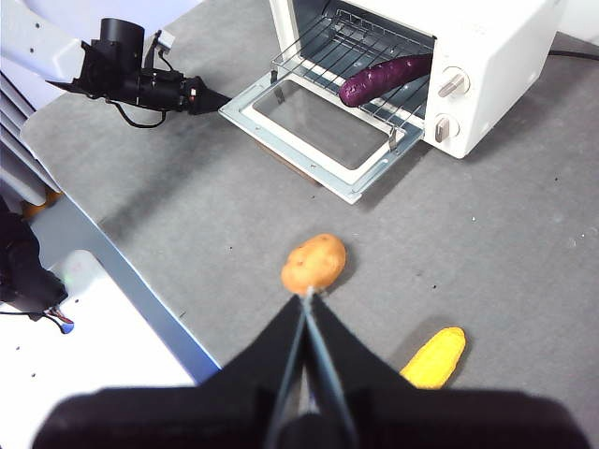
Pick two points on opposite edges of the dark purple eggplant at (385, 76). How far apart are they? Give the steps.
True span ≈ 3.7 cm
Edges: (379, 63), (392, 89)
Span in pixels = √((392 − 379)² + (89 − 63)²) = 29 px
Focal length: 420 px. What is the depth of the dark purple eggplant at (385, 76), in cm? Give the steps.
Distance from the camera = focal length × true span ÷ span in pixels = 420 × 3.7 ÷ 29 = 53.6 cm
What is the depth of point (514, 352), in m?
0.48
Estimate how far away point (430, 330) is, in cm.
50.8
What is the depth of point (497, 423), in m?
0.05
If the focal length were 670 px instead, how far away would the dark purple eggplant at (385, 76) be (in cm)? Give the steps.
Distance from the camera = focal length × true span ÷ span in pixels = 670 × 3.7 ÷ 29 = 85.5 cm
